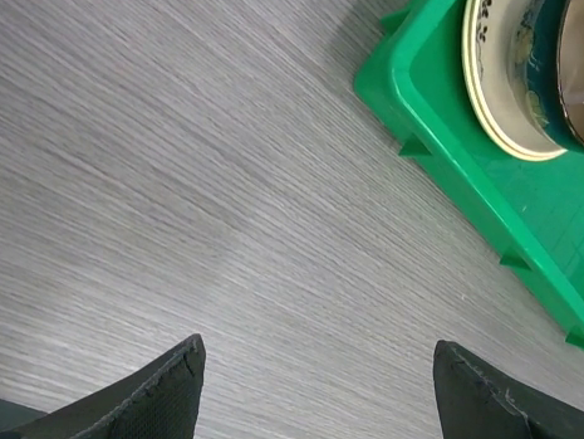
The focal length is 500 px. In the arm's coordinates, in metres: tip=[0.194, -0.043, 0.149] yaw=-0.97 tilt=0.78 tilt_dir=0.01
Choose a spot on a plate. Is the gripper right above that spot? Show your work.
Plate: at (497, 5)
Spot straight below the gripper: (201, 265)
Offset right in the picture: about 0.175 m
Offset up in the picture: about 0.144 m
Picture right, in the arm's axes = (cos(yaw), sin(yaw)) = (cos(-0.97), sin(-0.97)) = (0.565, -0.825)
Picture up, in the arm's axes = (-sin(yaw), cos(yaw)) = (0.825, 0.565)
Move = offset right * picture right + offset up * picture up = 0.175 * (0.565, -0.825) + 0.144 * (0.825, 0.565) = (0.218, -0.063) m
Goal = tip + move = (0.194, -0.043) + (0.218, -0.063) = (0.412, -0.106) m
Distance to move = sqrt(0.218^2 + (-0.063)^2) = 0.227 m
Lined up (within 0.02 m)? 0.227 >= 0.02, so no
